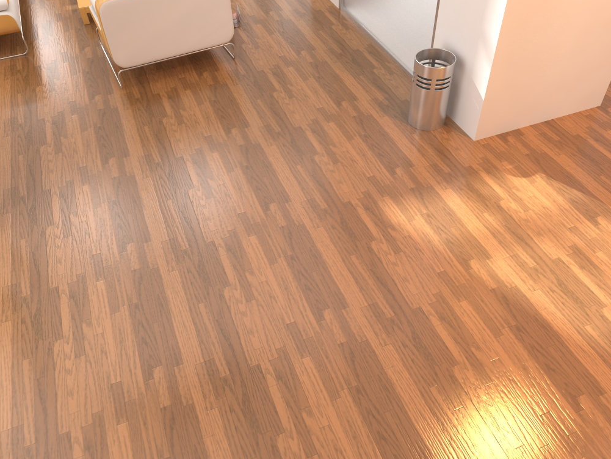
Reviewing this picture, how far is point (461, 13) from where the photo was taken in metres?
3.19

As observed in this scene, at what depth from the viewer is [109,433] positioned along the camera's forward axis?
7.14ft

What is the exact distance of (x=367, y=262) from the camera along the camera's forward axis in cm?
276

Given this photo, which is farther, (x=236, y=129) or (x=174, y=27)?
(x=174, y=27)

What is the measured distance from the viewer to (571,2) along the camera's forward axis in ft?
9.73

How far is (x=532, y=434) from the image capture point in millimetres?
2115

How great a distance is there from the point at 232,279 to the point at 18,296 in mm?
1056

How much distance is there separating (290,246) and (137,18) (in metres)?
2.04

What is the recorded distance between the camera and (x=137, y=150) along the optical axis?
348cm

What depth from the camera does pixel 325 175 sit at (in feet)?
10.7

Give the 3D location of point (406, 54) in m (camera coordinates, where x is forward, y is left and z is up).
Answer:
(3.97, -0.75, 1.28)

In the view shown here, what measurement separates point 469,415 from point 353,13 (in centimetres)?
358

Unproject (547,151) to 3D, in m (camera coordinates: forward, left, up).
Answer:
(3.34, -1.50, 0.48)

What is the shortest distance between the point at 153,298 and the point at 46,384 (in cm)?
58

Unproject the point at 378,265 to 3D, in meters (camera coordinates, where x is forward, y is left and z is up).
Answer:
(2.74, -0.37, -0.18)

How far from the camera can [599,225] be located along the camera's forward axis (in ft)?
9.47

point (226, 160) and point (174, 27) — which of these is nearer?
point (226, 160)

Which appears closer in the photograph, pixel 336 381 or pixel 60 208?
pixel 336 381

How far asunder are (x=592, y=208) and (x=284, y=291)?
70.0 inches

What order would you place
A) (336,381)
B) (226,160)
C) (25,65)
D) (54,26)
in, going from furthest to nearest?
(54,26), (25,65), (226,160), (336,381)

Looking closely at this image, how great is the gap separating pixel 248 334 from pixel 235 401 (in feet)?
1.07

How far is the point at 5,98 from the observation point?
3973 millimetres

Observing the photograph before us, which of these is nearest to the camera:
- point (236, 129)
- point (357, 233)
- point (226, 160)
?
point (357, 233)
